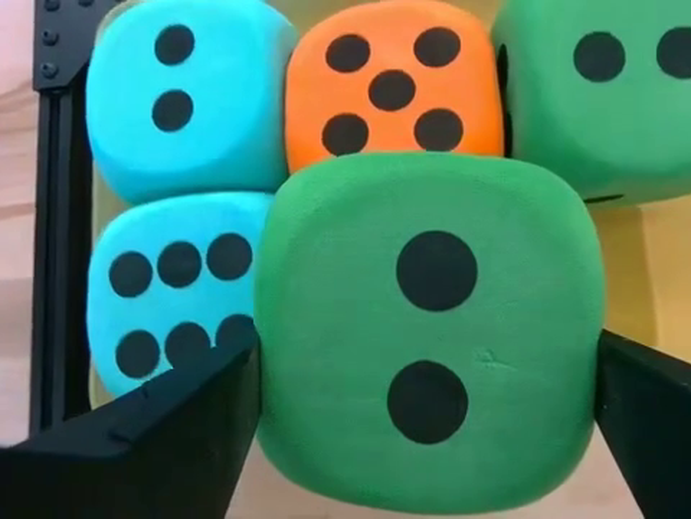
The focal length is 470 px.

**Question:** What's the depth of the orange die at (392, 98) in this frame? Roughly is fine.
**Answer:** 0.16 m

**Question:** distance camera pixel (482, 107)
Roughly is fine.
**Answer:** 0.15 m

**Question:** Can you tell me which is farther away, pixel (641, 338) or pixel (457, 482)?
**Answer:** Pixel (641, 338)

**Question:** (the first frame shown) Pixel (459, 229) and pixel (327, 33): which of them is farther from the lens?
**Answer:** Pixel (327, 33)

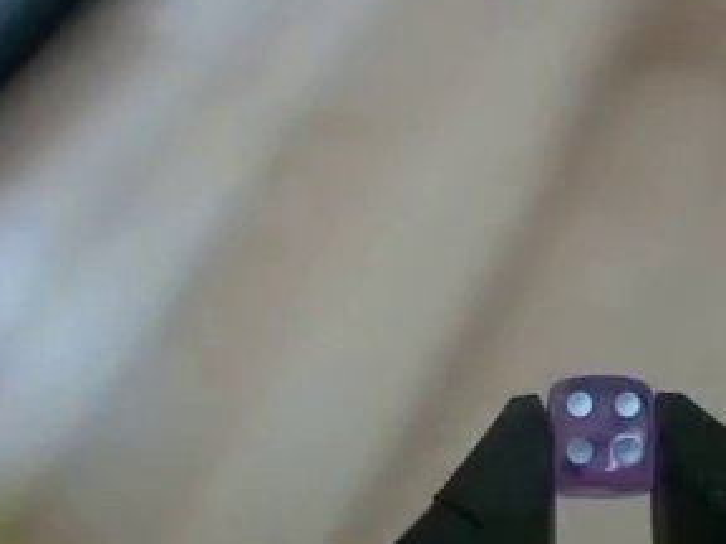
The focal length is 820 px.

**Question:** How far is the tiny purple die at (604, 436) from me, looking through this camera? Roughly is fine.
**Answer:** 0.10 m

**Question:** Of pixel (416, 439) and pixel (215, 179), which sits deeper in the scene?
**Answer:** Pixel (215, 179)

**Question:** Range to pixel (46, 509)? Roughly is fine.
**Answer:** 0.27 m

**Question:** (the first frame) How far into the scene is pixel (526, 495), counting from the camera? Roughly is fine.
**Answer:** 0.09 m

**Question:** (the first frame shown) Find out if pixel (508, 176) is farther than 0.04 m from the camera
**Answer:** Yes

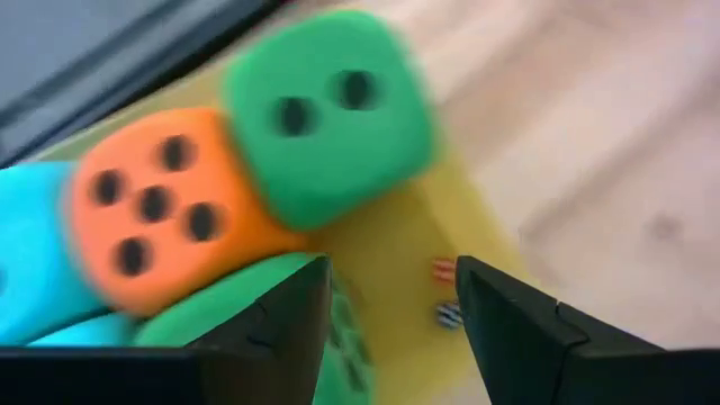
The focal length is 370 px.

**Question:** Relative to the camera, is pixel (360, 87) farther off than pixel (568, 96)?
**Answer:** No

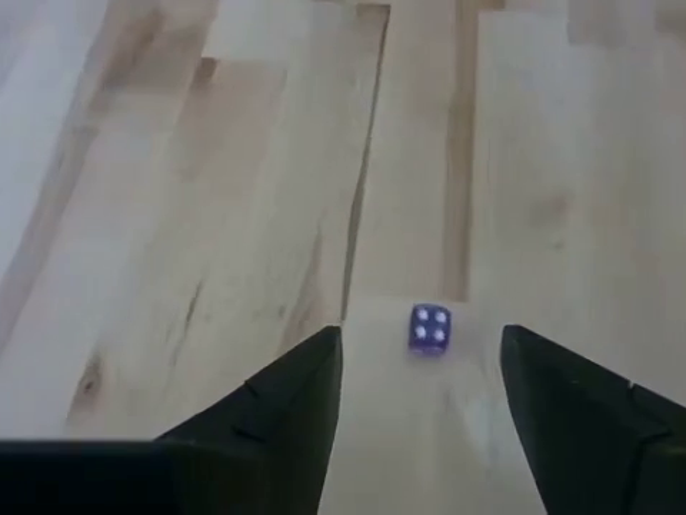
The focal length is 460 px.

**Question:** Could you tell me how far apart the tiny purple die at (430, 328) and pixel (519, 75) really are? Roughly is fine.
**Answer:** 0.13 m

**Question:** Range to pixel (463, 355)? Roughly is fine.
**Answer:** 0.16 m

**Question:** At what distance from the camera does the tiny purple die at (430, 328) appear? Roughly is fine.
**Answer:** 0.16 m

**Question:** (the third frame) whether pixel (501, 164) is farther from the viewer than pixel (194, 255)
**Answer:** Yes

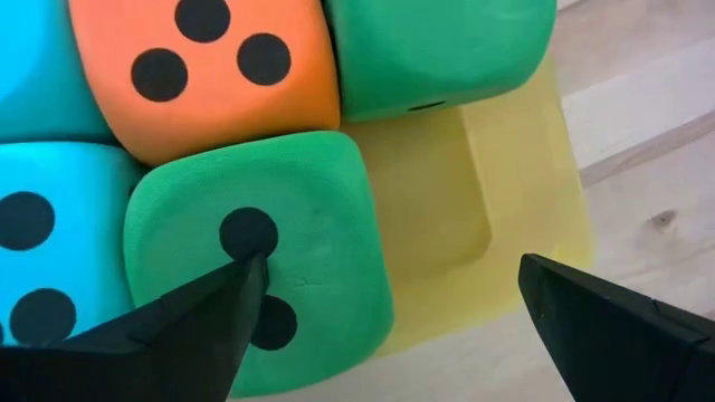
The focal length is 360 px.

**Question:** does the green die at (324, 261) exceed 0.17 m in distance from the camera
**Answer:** No

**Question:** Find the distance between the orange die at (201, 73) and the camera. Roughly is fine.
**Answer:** 0.10 m

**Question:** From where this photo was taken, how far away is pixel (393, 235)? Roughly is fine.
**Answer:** 0.19 m

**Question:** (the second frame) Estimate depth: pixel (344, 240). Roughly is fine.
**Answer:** 0.28 m

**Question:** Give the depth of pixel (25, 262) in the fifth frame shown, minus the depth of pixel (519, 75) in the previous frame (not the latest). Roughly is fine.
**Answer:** -0.11 m

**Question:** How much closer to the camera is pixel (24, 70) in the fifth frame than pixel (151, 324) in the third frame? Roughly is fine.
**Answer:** 0.04 m

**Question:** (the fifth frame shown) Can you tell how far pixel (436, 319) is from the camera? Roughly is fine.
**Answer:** 0.19 m

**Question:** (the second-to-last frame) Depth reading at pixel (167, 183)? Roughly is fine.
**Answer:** 0.20 m

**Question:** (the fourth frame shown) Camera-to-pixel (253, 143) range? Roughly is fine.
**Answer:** 0.20 m

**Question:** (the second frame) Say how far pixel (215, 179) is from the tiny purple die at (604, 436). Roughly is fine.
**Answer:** 0.24 m

